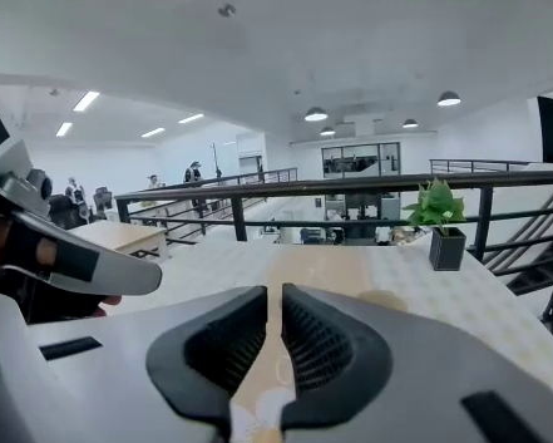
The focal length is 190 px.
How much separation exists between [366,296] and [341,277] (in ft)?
0.506

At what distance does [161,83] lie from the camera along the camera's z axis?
1.834m

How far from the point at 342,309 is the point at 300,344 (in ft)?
0.104

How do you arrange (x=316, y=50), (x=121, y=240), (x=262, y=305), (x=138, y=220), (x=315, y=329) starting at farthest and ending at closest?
(x=316, y=50) → (x=138, y=220) → (x=121, y=240) → (x=262, y=305) → (x=315, y=329)

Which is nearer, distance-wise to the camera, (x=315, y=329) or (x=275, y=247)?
(x=315, y=329)

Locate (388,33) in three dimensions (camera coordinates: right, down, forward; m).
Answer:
(1.808, -2.863, 1.857)

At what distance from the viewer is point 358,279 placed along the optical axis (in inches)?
21.79

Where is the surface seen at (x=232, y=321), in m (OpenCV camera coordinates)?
(-0.019, 0.045, 0.080)

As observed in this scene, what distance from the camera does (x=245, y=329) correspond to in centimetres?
8.8

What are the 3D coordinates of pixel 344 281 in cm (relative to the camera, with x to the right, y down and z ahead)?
(20.1, 18.3, 55.2)

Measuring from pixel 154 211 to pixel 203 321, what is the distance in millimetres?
2613

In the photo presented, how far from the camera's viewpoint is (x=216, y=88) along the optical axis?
8.656ft

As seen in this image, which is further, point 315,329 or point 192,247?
point 192,247

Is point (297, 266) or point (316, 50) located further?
point (316, 50)

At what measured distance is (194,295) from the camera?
53.7cm

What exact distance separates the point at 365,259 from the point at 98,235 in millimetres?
1777

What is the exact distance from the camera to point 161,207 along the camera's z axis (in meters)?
2.250

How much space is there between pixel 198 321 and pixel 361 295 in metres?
0.438

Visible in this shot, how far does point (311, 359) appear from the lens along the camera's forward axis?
8.3 centimetres

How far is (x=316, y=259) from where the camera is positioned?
70.6 centimetres

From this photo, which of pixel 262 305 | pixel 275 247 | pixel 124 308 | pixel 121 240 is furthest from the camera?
pixel 121 240

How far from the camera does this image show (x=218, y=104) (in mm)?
2894

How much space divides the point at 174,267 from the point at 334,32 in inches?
139.31
